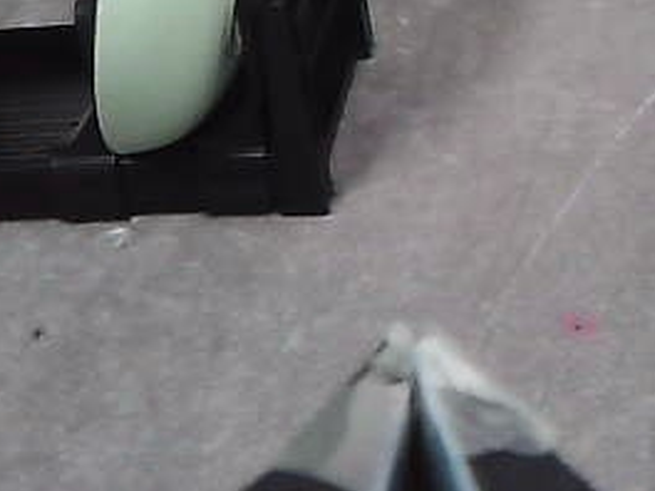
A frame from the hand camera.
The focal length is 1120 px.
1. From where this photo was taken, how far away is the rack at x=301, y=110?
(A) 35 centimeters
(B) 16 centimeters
A
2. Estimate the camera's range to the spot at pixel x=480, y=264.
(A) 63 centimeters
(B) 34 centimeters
B
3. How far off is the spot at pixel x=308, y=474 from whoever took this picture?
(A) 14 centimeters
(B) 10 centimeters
B
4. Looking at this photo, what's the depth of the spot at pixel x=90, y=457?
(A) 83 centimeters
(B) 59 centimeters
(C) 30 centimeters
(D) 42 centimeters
C
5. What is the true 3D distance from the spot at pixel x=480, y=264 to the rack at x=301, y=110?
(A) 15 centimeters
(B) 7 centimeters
B
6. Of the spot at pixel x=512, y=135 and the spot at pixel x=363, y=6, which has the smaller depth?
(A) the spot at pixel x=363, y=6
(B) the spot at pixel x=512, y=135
B
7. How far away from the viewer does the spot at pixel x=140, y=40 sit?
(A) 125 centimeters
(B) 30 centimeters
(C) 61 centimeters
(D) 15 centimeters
B
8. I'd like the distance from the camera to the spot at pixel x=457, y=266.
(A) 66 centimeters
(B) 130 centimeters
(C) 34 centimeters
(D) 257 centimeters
C
